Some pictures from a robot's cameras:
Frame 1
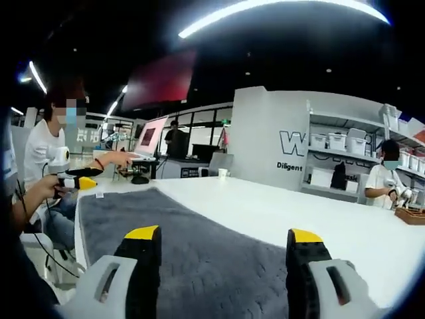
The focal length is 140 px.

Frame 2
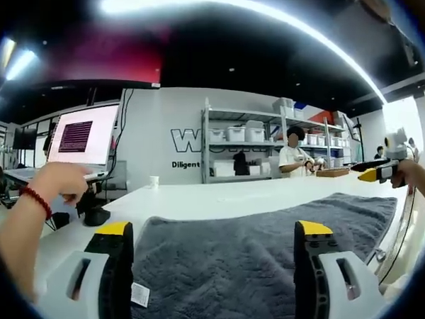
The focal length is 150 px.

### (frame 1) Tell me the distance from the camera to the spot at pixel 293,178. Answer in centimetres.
Its depth is about 233 centimetres.

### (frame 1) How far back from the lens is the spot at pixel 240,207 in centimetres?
It's about 52 centimetres away.

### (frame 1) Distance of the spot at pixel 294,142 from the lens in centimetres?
That's 233 centimetres.

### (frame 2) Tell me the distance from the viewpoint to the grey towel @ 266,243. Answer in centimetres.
Its depth is about 23 centimetres.

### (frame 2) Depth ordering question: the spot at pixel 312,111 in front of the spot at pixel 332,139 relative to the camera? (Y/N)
N.

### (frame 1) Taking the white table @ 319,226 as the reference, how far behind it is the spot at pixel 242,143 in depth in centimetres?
The gap is 251 centimetres.

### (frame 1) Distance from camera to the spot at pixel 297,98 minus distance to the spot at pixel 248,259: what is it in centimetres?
205 centimetres farther.

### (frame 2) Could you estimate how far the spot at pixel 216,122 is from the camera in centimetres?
Maybe 295 centimetres.

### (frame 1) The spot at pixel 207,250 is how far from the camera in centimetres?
I'd say 24 centimetres.

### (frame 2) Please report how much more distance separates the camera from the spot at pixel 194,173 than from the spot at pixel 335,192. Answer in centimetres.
236 centimetres, approximately.

